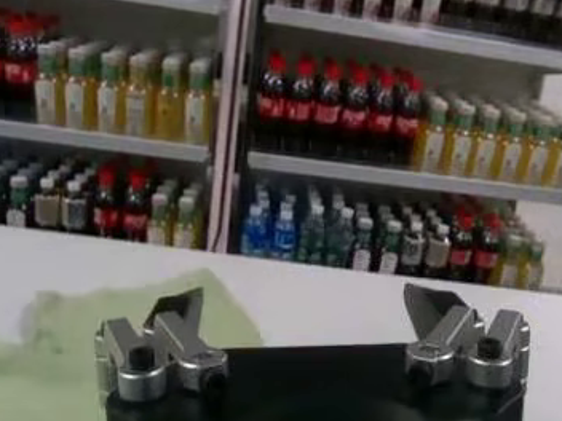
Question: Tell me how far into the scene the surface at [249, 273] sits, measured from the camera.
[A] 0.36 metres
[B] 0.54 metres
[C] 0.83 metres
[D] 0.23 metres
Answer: [B]

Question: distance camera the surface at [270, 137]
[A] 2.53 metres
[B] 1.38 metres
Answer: [B]

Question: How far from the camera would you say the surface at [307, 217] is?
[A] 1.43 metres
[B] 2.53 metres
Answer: [A]

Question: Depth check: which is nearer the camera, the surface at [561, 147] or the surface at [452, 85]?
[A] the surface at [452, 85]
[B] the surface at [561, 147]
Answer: [B]

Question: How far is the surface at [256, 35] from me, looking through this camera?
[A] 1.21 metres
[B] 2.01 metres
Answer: [A]

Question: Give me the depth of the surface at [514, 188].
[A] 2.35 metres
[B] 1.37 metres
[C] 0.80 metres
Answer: [B]

